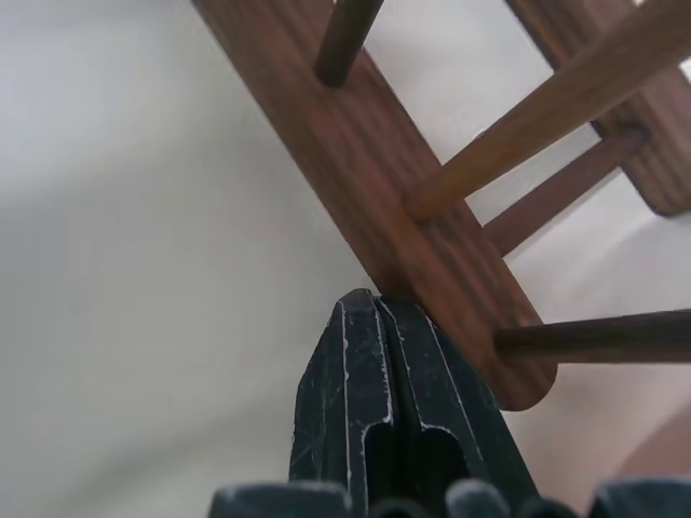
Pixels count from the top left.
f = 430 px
**Question:** Determine whether the surface at (477, 349) is located at a distance greater than 8 in from the camera. Reply YES or NO.
**Answer:** NO.

**Question:** Say which is more distant from the camera: the surface at (338, 260) or the surface at (600, 107). Use a full sentence.
**Answer:** Seen from the camera, of the surface at (338, 260) and the surface at (600, 107) the further one is the surface at (338, 260).

**Question:** How far does the camera sit from the surface at (379, 168)? Answer in inches. Use a full sentence.
**Answer:** Measured from the camera, the surface at (379, 168) is 3.9 in away.

**Question:** I'm trying to tell which is farther from the camera, the surface at (606, 92) or the surface at (282, 45). Use a full sentence.
**Answer:** Seen from the camera, of the surface at (606, 92) and the surface at (282, 45) the further one is the surface at (282, 45).

**Question:** Give me the direct distance from the surface at (600, 107) to the surface at (605, 277). Answer in inches. Use a full sentence.
**Answer:** The estimated distance from the surface at (605, 277) to the surface at (600, 107) is 4.5 in.

**Question:** what depth is the surface at (605, 277) at
Answer in inches. Use a full sentence.
**Answer:** From where the picture was taken, the surface at (605, 277) is about 6.1 in away.

